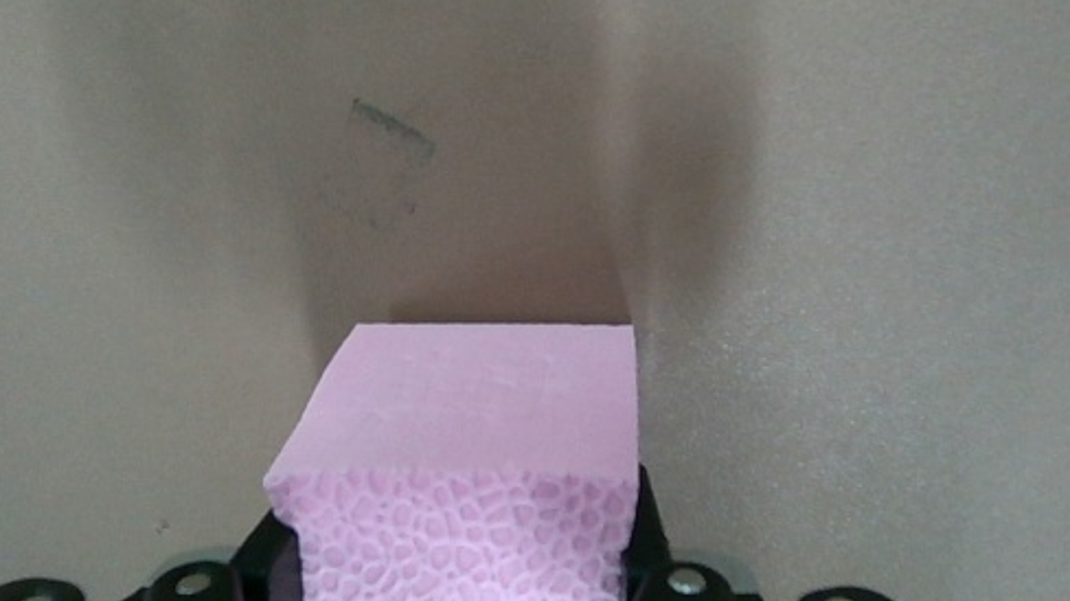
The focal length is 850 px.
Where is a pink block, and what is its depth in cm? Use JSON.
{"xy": [452, 481], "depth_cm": 12.5}
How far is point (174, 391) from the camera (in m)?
0.202
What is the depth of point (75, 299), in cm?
20.0
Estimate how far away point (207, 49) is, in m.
0.180
